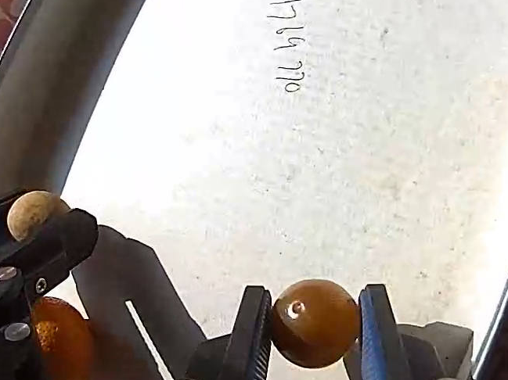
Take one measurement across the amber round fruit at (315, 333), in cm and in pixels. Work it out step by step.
Physical span ≈ 2.3 cm
Endpoints: (315, 278), (315, 369)
Span in pixels = 369 - 278 = 91 px
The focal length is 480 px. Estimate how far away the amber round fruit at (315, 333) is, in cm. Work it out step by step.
Distance from the camera = focal length × physical span / span in pixels = 480 × 2.3 / 91 = 12.1 cm
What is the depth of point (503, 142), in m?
0.141
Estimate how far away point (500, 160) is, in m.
0.141
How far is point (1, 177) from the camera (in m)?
0.190
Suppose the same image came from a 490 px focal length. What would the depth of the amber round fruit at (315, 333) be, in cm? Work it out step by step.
Distance from the camera = focal length × physical span / span in pixels = 490 × 2.3 / 91 = 12.4 cm
